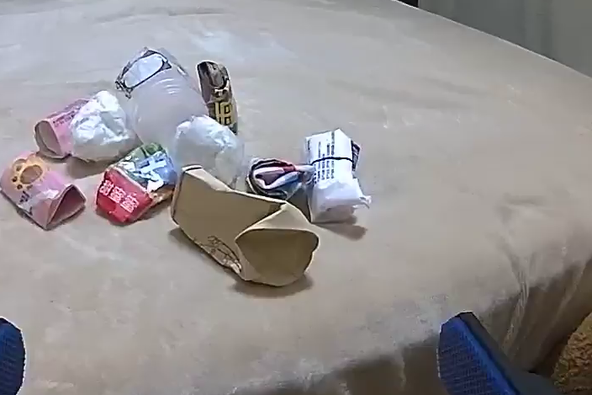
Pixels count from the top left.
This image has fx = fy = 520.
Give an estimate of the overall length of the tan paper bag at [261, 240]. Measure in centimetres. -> Looks like 9.7 centimetres.
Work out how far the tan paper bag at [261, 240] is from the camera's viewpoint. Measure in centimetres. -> Close to 30.7 centimetres.
